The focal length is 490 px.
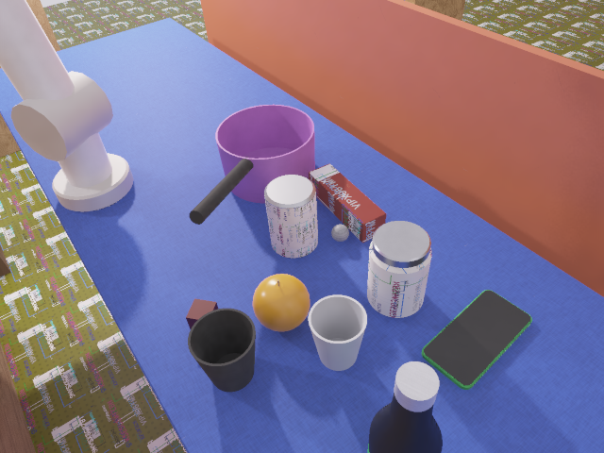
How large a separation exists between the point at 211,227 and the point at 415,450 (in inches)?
20.49

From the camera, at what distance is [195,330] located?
22.51 inches

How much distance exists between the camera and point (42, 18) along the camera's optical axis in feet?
7.579

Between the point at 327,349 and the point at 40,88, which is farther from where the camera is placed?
the point at 40,88

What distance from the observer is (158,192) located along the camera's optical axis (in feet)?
2.898

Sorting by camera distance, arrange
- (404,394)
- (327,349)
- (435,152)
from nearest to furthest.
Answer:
(404,394) → (327,349) → (435,152)

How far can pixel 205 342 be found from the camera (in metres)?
0.592

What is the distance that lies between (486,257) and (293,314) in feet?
1.033

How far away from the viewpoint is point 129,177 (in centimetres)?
88.5

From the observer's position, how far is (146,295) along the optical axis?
2.331 feet

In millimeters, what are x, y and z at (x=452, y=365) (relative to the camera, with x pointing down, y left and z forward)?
(169, -183, 593)

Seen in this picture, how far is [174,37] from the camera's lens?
1387 mm

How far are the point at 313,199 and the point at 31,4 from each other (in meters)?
2.242

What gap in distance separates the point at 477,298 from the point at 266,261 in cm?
30.6

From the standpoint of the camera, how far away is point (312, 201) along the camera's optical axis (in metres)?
0.687

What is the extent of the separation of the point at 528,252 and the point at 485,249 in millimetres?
62

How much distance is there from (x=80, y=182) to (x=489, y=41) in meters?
0.712

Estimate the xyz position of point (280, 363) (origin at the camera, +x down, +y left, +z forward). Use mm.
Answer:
(174, 27, 618)

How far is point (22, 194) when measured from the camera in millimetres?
2299

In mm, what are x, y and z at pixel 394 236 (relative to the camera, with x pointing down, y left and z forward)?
(12, -114, 607)

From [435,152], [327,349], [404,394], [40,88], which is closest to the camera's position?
[404,394]
